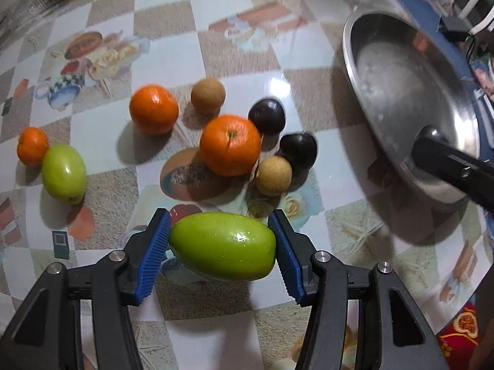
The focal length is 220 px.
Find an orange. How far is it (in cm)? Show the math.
Location: (153, 108)
Opposite edges: (131, 117), (177, 102)
Size in pixels = sqrt((177 - 131)^2 + (117 - 102)^2) = 48 px
True size: about 3.3 cm
Distance = focal length * true size / size in pixels = 220 * 3.3 / 48 = 15.1 cm
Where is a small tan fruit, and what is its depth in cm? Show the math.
Location: (274, 171)
Opposite edges: (273, 156), (273, 196)
Size in pixels = 196 - 156 = 40 px
True size: about 2.6 cm
Distance = focal length * true size / size in pixels = 220 * 2.6 / 40 = 14.3 cm
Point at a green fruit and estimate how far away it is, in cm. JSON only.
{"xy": [217, 245], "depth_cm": 9.4}
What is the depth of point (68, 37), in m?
0.206
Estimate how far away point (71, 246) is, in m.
0.146
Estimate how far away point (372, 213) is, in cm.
14.6
